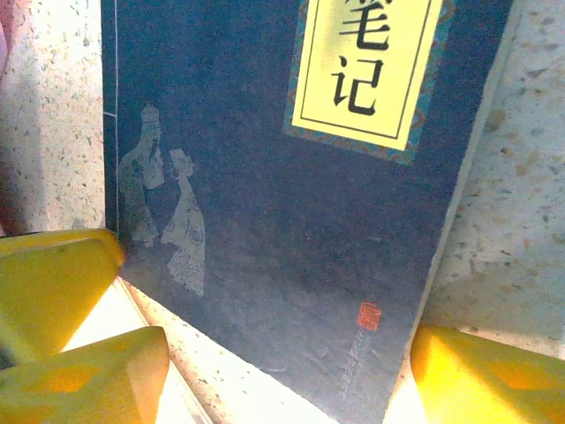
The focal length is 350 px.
how far is the spot at (54,274) from the spot at (525,42) in real life
No need to be exact.
Answer: ~134 mm
From this vantage point, how far off is the spot at (525,42)? No need to be exact.
Answer: ~71 mm
I want to know how far the spot at (54,274) is from the camera. No need to be exact.
Answer: ~102 mm
How far from the camera would you say the spot at (172,386) is? No need to be exact.
Answer: ~155 mm
What's the camera depth reading for the spot at (132,22)? No need to be exact.
Answer: ~115 mm
I'd like the distance from the camera to the spot at (420,189). No need to be exact.
Answer: ~76 mm
